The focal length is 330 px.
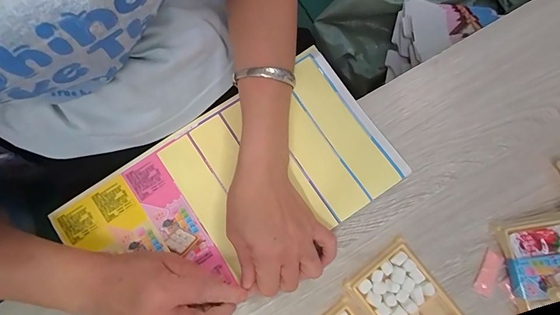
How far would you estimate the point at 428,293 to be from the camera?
330mm

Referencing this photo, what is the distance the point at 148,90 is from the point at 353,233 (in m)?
0.248

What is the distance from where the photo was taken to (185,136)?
0.351m

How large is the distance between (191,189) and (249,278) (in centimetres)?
11.0

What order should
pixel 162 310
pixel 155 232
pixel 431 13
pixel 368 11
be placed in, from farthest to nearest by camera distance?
pixel 368 11 > pixel 431 13 > pixel 155 232 > pixel 162 310

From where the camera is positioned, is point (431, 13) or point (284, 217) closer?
point (284, 217)

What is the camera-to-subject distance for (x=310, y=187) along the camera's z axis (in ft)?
1.158

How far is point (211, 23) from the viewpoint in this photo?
327 millimetres

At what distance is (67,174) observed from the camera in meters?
0.351

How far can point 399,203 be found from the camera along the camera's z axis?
35.6 centimetres

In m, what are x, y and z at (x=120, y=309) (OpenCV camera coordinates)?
(-0.135, 0.129, 0.280)

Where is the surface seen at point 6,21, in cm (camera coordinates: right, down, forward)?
(-13.7, -6.8, 16.6)

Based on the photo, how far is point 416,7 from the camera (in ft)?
2.537

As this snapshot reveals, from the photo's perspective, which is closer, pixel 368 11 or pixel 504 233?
pixel 504 233

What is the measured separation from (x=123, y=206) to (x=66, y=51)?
7.44 inches

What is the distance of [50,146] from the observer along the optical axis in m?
0.324

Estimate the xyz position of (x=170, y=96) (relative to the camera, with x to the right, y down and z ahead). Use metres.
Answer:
(-0.106, -0.059, 0.319)

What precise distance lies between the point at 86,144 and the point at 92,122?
0.091 feet

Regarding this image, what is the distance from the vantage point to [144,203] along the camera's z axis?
0.344 metres

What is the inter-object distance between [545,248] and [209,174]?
35.2 cm

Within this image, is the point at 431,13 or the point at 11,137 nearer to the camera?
the point at 11,137

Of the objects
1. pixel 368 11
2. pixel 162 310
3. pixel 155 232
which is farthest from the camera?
pixel 368 11

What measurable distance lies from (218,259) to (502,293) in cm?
29.8
